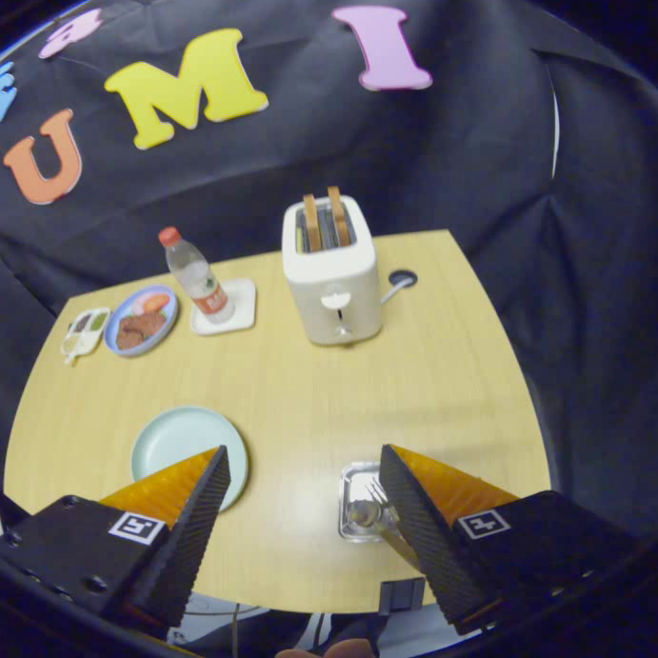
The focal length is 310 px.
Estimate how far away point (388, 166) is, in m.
0.636
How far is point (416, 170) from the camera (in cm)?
63.9
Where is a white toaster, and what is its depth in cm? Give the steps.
Position in the image: (333, 282)
Opposite edges: (288, 284), (376, 254)
Size in pixels = √((376 − 288)² + (284 − 254)²) = 93 px
Actual size ≈ 12.1 cm
Depth = focal length × actual size ÷ size in pixels = 310 × 12.1 ÷ 93 = 40.3 cm
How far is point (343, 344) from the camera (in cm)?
50.6
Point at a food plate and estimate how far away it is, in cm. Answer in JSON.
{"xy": [142, 321], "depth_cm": 61.0}
